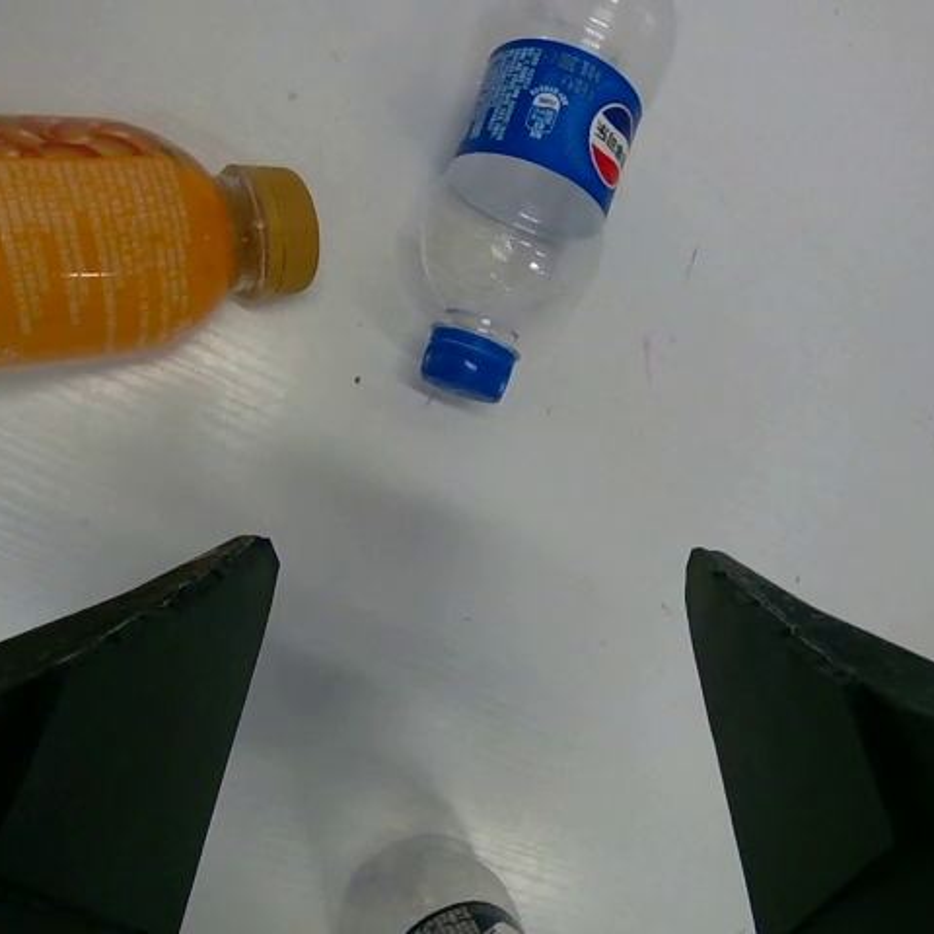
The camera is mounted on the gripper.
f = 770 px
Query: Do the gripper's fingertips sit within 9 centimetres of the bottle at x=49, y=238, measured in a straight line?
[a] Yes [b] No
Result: [b]
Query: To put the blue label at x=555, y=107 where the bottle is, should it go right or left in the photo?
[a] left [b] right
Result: [a]
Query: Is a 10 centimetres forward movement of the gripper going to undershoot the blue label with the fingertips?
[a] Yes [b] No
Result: [a]
